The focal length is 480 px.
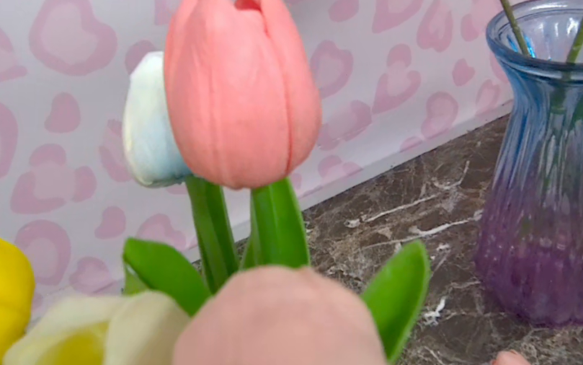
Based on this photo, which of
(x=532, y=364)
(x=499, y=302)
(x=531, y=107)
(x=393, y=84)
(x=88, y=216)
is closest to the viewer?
(x=531, y=107)

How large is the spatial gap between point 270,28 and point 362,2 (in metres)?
0.446

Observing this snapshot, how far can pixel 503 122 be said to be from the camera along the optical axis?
0.609 meters

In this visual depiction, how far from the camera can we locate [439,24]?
1.851 ft

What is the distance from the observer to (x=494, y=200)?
1.269ft

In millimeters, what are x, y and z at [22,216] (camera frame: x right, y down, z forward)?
(-259, 29, 464)

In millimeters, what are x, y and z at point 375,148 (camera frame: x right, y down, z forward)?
(102, -42, 603)

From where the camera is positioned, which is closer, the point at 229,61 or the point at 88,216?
the point at 229,61

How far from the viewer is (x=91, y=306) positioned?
82 millimetres

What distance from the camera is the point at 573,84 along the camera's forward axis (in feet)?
0.929

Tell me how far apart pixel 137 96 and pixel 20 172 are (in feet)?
1.202

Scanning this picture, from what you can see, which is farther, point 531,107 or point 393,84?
point 393,84

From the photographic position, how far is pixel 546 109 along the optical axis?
310mm

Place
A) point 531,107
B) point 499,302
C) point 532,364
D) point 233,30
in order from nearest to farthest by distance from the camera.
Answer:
point 233,30, point 531,107, point 532,364, point 499,302

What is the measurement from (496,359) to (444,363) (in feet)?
0.161

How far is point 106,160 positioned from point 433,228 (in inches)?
13.09

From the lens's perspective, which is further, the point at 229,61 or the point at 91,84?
the point at 91,84

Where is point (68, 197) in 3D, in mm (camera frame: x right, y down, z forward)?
(-221, 12, 475)

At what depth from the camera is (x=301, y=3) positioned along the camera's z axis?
1.576 feet

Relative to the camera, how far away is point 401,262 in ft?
0.416

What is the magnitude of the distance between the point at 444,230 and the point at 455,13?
0.247m

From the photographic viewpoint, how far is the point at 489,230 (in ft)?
1.312

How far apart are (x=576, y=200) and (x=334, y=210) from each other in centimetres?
25.2
